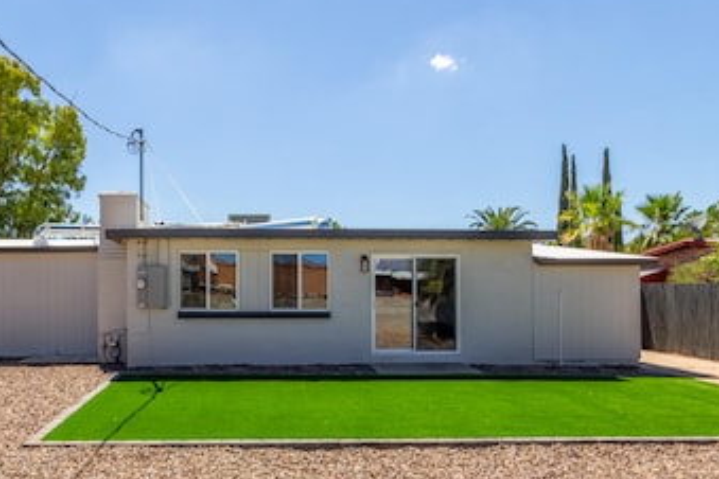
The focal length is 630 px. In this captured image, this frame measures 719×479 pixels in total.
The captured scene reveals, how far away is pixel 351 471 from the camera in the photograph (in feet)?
18.0

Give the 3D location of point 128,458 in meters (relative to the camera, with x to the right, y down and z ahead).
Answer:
(-2.21, 2.10, 5.56)

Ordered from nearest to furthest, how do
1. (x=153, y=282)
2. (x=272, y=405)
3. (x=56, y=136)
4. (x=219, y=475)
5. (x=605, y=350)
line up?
1. (x=219, y=475)
2. (x=272, y=405)
3. (x=153, y=282)
4. (x=605, y=350)
5. (x=56, y=136)

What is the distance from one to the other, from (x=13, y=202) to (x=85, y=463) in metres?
20.2

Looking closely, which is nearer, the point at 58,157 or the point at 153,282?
the point at 153,282

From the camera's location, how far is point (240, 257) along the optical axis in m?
11.9

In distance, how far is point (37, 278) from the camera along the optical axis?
13.5 meters

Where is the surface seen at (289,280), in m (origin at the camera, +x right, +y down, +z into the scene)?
(-1.42, 0.83, 12.13)

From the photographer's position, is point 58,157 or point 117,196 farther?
point 58,157

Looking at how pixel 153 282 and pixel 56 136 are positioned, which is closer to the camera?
pixel 153 282

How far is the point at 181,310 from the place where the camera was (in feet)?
38.5

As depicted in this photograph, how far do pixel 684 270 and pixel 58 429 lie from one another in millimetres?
19799

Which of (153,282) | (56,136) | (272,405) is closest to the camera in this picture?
(272,405)

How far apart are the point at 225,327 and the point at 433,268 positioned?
4283 mm

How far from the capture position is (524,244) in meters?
13.3

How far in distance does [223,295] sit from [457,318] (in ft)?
15.3

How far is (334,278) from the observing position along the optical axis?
1228 cm

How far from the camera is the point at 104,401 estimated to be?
8287mm

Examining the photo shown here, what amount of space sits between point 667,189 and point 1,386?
2905cm

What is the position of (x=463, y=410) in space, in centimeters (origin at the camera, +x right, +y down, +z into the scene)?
(130, 225, 836)

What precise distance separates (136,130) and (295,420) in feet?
36.5

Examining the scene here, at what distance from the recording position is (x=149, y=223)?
13.6m

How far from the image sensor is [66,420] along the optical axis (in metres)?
6.97
